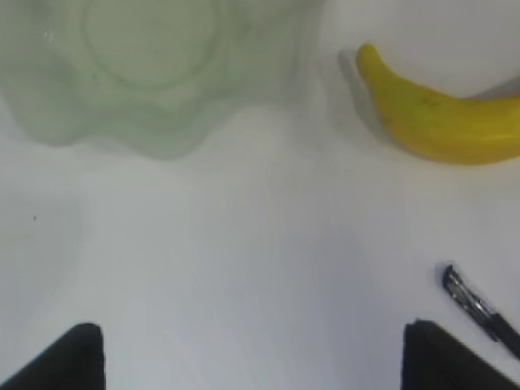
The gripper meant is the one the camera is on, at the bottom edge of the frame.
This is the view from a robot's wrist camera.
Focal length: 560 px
Compute the distance along the gripper's forward axis from the finger tips to the pale green plate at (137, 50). Measure in centimeters. Leave out the unit. 29.0
Before approaching the pale green plate, how far must I move horizontally and vertically to be lined up (centimeters)? Leave out the unit. Positive means right and down. [-7.5, -4.3]
How far left or right should I steer the arm to line up with the banana (centimeters)? Leave out the unit. Use signs: + is right. +11.2
how far forward must the claw go to be level with the banana
Measure in centimeters. Leave out the unit. 22.8
